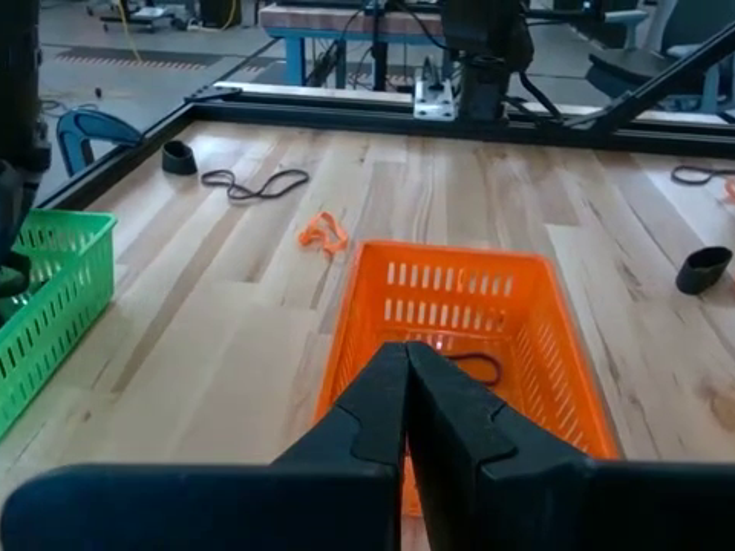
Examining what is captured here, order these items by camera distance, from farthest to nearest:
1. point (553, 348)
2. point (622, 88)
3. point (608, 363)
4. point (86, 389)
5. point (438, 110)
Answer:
point (622, 88)
point (438, 110)
point (608, 363)
point (86, 389)
point (553, 348)

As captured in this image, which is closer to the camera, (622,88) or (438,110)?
(438,110)

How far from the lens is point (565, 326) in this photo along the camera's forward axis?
23.8 cm

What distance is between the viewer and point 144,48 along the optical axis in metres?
4.693

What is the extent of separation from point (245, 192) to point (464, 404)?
435 millimetres

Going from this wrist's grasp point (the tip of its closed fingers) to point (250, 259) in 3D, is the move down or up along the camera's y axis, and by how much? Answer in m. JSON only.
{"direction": "up", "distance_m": 0.032}

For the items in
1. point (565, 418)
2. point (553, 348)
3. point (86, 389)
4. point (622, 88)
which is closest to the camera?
point (565, 418)

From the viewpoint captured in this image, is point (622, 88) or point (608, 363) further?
point (622, 88)

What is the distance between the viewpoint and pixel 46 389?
0.874 feet

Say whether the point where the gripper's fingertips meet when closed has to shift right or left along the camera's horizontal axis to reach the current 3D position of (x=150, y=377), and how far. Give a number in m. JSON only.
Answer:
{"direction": "left", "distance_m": 0.132}

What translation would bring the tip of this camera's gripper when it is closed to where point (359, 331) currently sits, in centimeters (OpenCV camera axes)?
(-1.4, 1.0, 15.5)

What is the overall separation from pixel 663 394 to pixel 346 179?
0.339m

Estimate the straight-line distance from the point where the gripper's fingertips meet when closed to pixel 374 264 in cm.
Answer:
19.1

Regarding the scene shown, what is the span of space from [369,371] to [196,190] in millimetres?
434

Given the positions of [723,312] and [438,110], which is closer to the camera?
[723,312]

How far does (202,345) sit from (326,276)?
4.14 inches

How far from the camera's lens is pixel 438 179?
51.5 cm

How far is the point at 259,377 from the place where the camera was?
0.924 feet

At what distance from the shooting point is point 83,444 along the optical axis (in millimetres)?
240

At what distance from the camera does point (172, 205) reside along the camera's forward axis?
1.469 ft

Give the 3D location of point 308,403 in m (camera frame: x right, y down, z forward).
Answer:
(-0.032, 0.069, 0.267)

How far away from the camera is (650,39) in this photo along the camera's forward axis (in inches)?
105.27

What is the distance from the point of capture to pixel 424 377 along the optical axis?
0.085 meters

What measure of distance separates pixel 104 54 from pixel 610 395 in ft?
17.257

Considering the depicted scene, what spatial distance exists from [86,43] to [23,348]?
18.549 ft

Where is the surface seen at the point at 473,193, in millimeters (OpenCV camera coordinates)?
(105, -80, 490)

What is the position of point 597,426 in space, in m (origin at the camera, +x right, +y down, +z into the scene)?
(0.089, 0.058, 0.191)
